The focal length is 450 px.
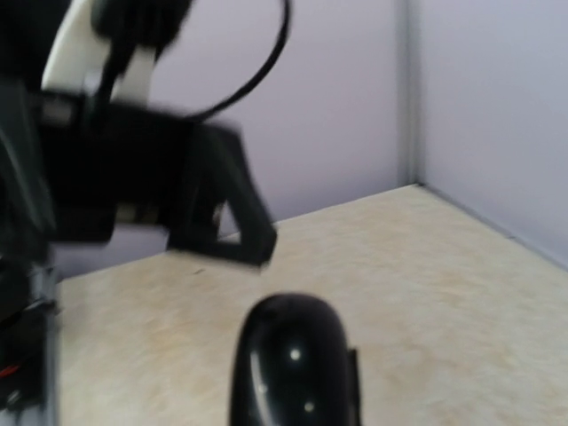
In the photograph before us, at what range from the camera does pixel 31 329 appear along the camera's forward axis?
1.819 ft

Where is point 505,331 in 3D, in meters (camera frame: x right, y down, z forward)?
(0.278, 0.145, 0.513)

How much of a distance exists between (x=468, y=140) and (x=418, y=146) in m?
0.150

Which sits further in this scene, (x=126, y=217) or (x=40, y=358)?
(x=40, y=358)

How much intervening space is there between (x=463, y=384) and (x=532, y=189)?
0.380 meters

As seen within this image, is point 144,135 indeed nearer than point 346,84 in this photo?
Yes

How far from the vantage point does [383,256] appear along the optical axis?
0.689 meters

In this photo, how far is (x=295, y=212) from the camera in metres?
0.894

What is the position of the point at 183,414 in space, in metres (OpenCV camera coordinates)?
(-0.102, 0.213, 0.452)

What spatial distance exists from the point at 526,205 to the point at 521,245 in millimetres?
69

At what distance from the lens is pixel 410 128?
0.915 m

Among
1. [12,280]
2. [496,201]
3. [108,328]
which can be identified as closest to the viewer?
[12,280]

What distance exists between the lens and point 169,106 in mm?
711

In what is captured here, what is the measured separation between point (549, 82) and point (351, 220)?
0.398 metres

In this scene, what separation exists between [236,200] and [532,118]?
2.122ft

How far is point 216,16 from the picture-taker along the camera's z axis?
2.243ft

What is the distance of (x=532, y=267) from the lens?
623mm

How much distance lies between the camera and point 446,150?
853 mm

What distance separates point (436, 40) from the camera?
2.586ft

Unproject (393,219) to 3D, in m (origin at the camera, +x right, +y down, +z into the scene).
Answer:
(0.203, 0.011, 0.792)

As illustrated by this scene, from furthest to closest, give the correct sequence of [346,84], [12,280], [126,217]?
[346,84]
[12,280]
[126,217]

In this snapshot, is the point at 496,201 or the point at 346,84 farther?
the point at 346,84

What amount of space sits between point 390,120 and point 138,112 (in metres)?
0.795
